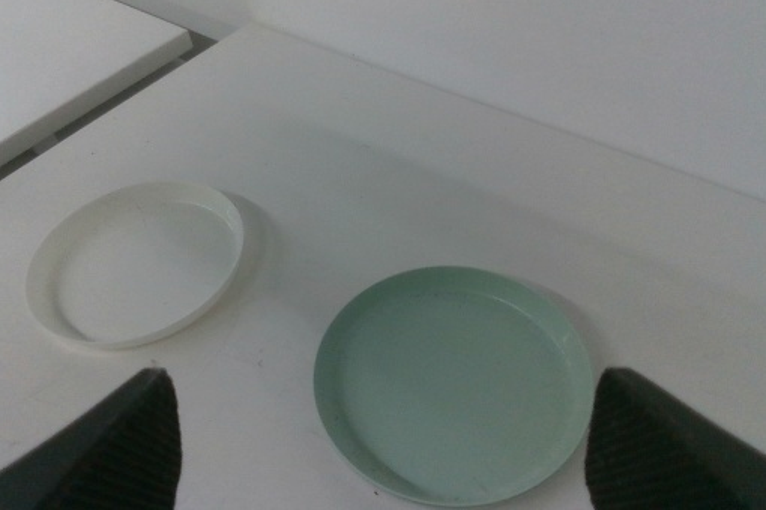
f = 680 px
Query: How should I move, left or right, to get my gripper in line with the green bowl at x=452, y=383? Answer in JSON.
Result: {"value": "right"}
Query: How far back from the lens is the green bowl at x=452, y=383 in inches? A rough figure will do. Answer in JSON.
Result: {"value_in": 19}
